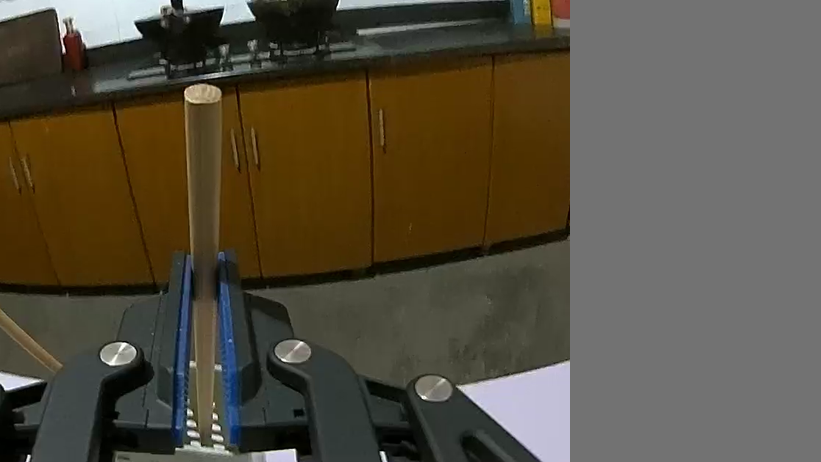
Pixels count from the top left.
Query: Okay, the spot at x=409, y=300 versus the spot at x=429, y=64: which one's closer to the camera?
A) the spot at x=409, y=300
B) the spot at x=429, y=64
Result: B
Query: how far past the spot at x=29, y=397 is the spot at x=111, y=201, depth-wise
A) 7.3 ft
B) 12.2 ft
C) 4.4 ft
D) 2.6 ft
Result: C
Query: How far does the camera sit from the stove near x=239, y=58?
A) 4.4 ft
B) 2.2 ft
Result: A
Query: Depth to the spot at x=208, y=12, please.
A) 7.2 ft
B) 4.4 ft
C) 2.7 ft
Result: B
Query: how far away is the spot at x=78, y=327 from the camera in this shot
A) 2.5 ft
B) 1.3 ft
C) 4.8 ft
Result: C
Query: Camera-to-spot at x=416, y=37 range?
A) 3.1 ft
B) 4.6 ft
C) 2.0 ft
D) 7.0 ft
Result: B
